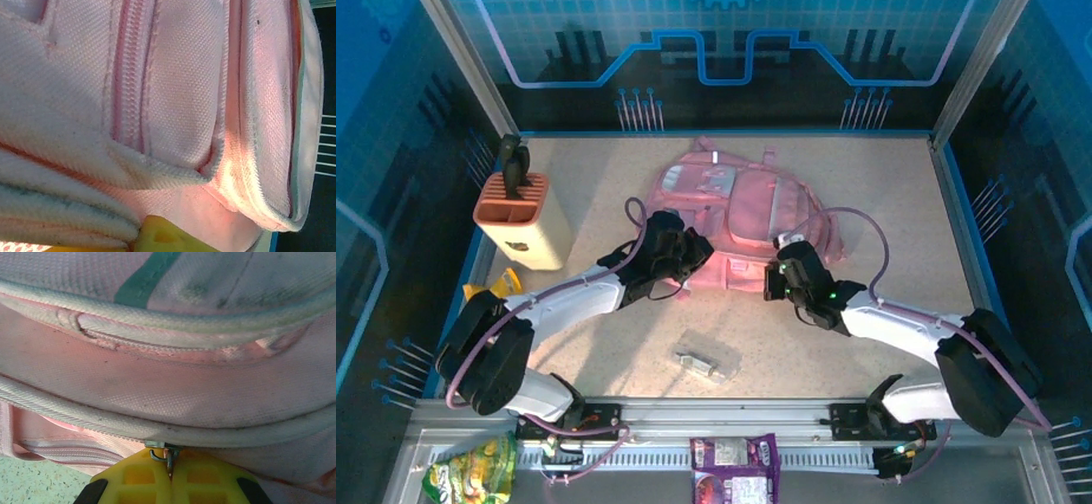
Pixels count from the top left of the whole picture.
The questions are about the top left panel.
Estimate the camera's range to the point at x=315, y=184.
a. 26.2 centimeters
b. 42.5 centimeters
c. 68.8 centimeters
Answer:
c.
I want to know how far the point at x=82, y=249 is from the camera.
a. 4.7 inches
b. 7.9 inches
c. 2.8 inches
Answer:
c.
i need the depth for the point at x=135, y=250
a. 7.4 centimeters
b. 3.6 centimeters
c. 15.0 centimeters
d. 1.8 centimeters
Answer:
a.
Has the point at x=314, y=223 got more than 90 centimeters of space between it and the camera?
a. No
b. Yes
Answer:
a.
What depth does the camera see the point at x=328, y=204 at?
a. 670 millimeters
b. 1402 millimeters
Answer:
a.
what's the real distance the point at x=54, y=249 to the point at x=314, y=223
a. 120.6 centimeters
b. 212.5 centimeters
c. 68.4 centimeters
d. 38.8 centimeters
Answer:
c.
